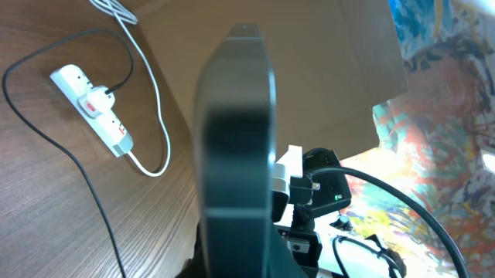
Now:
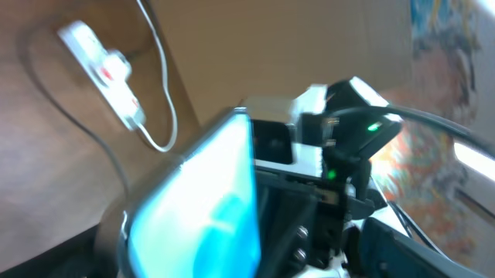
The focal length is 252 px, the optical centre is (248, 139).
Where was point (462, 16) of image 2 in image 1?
[469, 22]
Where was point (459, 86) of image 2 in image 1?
[477, 92]
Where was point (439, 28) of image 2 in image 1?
[446, 36]
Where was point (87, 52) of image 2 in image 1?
[74, 89]
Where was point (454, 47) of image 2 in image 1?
[464, 52]
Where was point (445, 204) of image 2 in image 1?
[483, 219]
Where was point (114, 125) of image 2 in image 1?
[101, 153]
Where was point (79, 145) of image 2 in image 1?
[62, 173]
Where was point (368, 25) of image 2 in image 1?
[353, 40]
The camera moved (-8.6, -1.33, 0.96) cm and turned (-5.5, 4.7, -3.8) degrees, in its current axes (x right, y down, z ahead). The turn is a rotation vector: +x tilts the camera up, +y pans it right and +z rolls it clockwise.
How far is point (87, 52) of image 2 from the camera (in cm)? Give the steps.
Same point in image 1: (74, 89)
Lens distortion: small
Without the rotation = (74, 89) rotated by (5.5, -4.7, 3.8) degrees = (41, 46)
Disparity in x = 41 - 87 = -46 px
Pixels from centre = 41 - 248 = -207 px
Depth = (focal length * move right - pixels from centre * move ahead) / disparity = (252 * (-8.6) - (-207) * 0.96) / (-46) = (-2167.2 - (-198.72)) / (-46) = -1968.48 / (-46) = 42.8 cm
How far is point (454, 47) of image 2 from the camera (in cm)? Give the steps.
Same point in image 1: (464, 52)
Lens distortion: small
Without the rotation = (464, 52) rotated by (5.5, -4.7, 3.8) degrees = (443, 44)
Disparity in x = 443 - 454 = -11 px
Pixels from centre = 443 - 248 = 195 px
Depth = (focal length * move right - pixels from centre * move ahead) / disparity = (252 * (-8.6) - 195 * 0.96) / (-11) = (-2167.2 - 187.2) / (-11) = -2354.4 / (-11) = 214.0 cm
